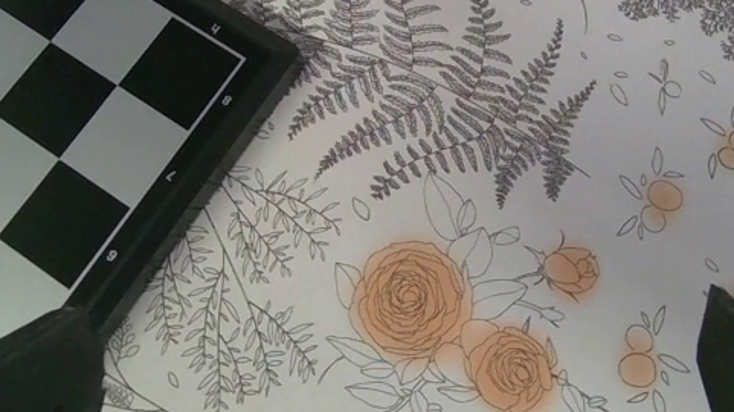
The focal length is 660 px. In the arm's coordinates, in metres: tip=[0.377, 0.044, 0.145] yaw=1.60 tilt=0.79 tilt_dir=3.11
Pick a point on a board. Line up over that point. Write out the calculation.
Board: pixel (14, 92)
Where the gripper would land: (397, 345)
Offset right in the picture ~ -0.137 m
Offset up in the picture ~ 0.083 m
Picture right, in the arm's axes = (cos(yaw), sin(yaw)) = (cos(1.60), sin(1.60)) = (-0.029, 1.000)
Picture up, in the arm's axes = (-sin(yaw), cos(yaw)) = (-1.000, -0.029)
Move = offset right * picture right + offset up * picture up = -0.137 * (-0.029, 1.000) + 0.083 * (-1.000, -0.029) = (-0.079, -0.139) m
Target = tip + move = (0.377, 0.044) + (-0.079, -0.139) = (0.298, -0.095) m
Distance to move = sqrt((-0.079)**2 + (-0.139)**2) = 0.160 m
Already lined up (within 0.02 m)? 0.160 >= 0.02, so no
